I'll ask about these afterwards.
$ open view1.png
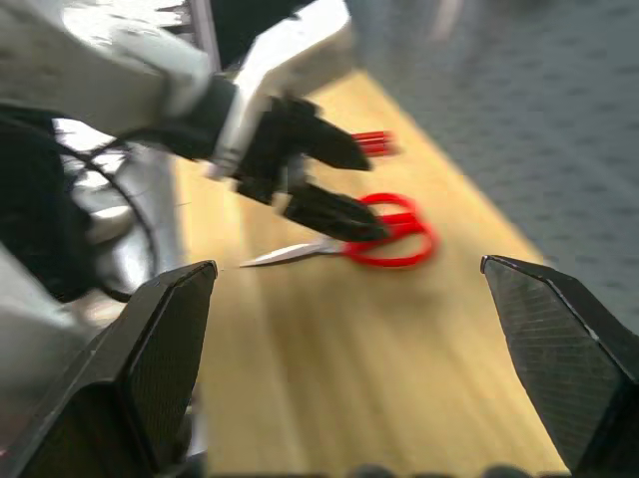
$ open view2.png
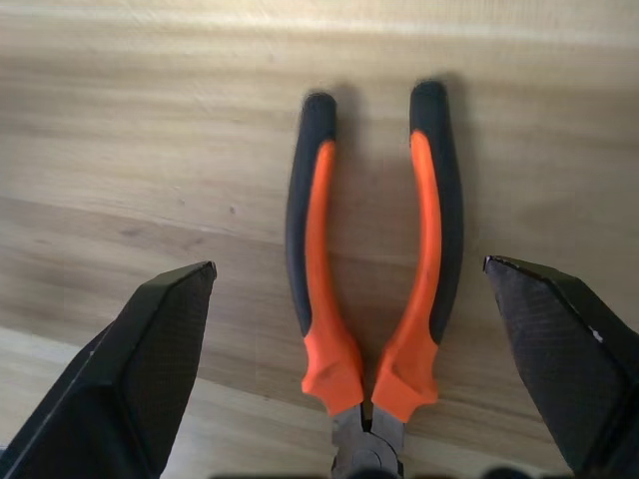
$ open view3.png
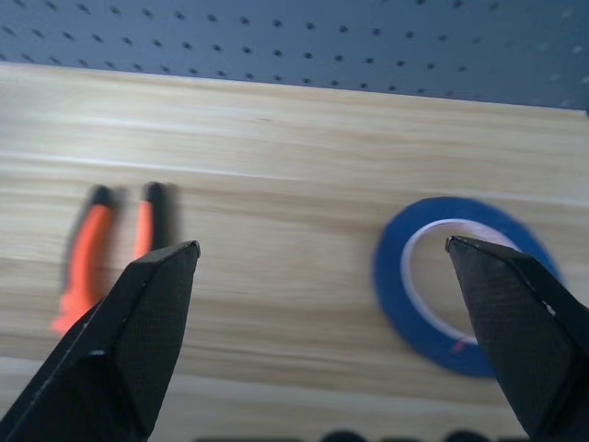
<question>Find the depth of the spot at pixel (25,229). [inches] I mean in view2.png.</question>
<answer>Maybe 7.1 inches.</answer>
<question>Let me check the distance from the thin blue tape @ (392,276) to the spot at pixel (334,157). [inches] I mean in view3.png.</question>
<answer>~4.0 inches</answer>
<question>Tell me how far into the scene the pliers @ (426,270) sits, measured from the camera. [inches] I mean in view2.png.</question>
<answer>About 4.8 inches from the camera.</answer>
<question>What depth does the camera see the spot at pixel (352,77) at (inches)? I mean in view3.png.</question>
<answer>Its depth is about 11.7 inches.</answer>
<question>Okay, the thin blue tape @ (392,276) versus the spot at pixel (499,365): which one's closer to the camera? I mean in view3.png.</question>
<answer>The nearer one is the spot at pixel (499,365).</answer>
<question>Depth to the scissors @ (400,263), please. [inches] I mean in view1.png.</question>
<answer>12.2 inches from the camera.</answer>
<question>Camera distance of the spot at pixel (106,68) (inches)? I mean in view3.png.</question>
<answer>Estimated at 12.1 inches.</answer>
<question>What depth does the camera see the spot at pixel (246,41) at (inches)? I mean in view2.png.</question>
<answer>I'd estimate 5.8 inches.</answer>
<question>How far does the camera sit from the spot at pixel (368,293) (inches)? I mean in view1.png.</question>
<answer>About 11.7 inches.</answer>
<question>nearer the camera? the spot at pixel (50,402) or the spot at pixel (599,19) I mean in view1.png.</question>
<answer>The nearer one is the spot at pixel (50,402).</answer>
